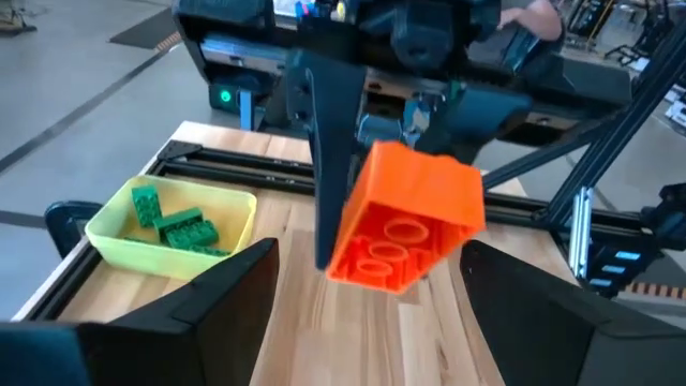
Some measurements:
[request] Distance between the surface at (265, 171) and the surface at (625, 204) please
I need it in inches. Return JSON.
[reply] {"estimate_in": 98.2}
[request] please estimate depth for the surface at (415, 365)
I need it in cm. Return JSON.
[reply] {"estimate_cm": 41.9}
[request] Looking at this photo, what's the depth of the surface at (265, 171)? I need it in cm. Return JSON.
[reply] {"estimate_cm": 64.8}
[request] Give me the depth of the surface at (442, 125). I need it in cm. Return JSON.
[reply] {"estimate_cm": 15.4}
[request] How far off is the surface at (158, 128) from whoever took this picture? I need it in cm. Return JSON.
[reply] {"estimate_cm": 220.5}
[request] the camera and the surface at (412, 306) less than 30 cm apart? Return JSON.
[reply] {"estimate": false}
